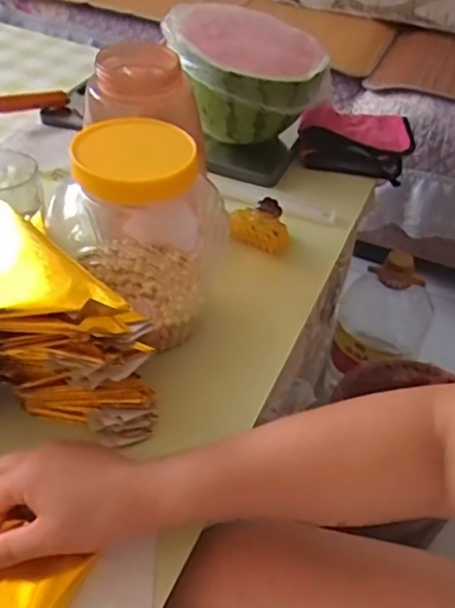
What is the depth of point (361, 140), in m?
0.853
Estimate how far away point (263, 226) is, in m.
0.691
